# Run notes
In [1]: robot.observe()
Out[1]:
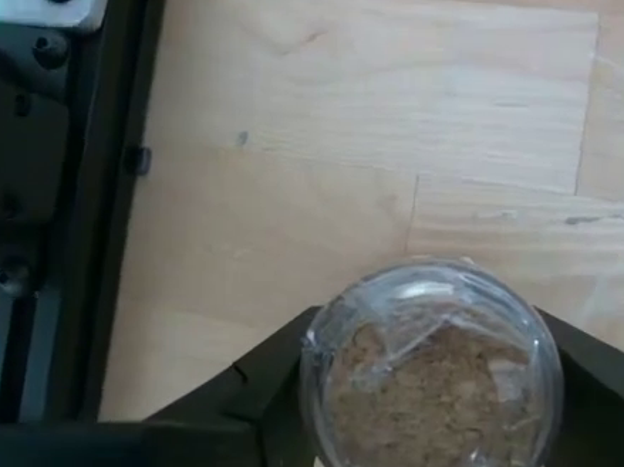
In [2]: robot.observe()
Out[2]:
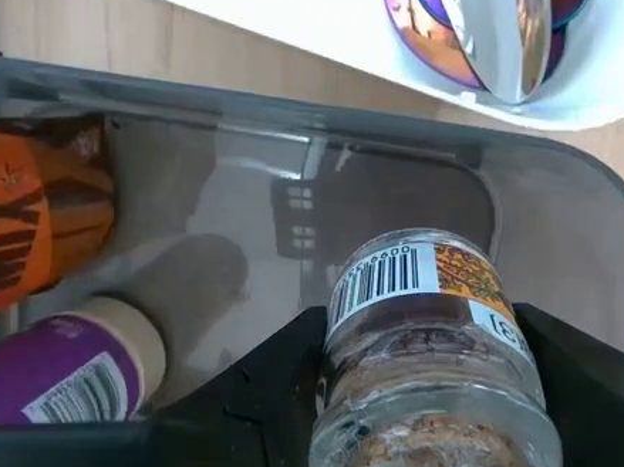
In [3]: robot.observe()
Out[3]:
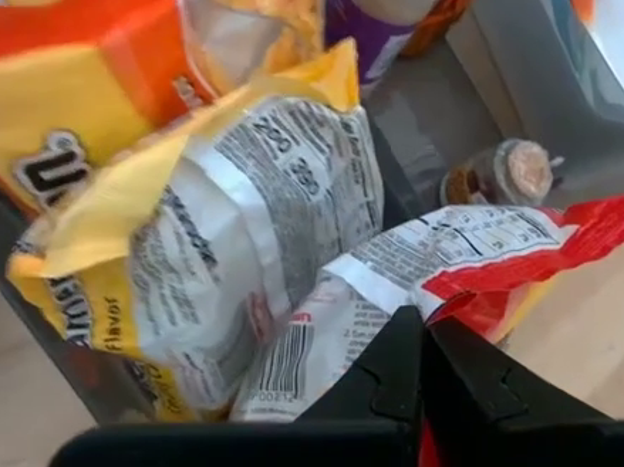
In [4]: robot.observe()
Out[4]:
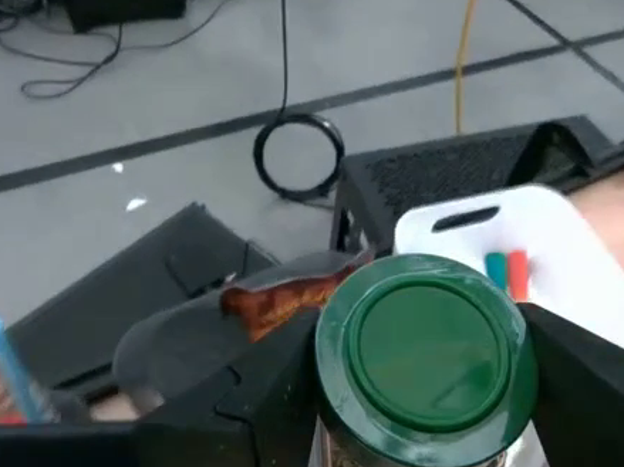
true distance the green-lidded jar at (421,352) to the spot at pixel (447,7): 106.5 inches
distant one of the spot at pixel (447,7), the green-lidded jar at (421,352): the spot at pixel (447,7)
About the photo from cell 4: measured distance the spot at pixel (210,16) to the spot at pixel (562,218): 85.1 inches
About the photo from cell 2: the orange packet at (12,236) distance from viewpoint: 5.3 inches
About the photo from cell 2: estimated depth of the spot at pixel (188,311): 7.1 inches
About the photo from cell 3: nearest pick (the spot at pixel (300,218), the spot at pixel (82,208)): the spot at pixel (82,208)
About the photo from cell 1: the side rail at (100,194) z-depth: 4.2 inches
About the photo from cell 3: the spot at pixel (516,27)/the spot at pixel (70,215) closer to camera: the spot at pixel (70,215)
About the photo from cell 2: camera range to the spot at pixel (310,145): 6.2 inches
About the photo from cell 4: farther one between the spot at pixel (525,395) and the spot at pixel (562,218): the spot at pixel (562,218)
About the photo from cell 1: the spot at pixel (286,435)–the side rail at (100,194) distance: 2.7 inches
